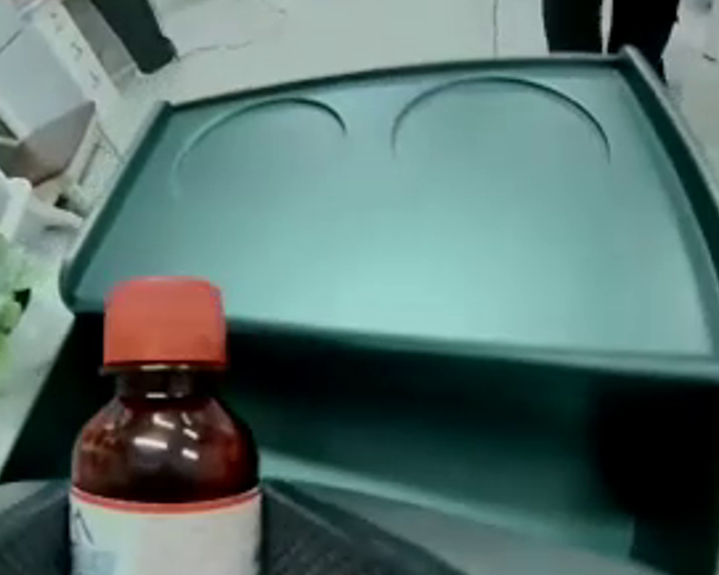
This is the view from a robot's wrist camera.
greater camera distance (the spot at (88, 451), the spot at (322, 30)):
spot at (322, 30)
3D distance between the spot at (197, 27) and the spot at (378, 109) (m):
2.7
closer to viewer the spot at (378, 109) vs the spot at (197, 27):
spot at (378, 109)
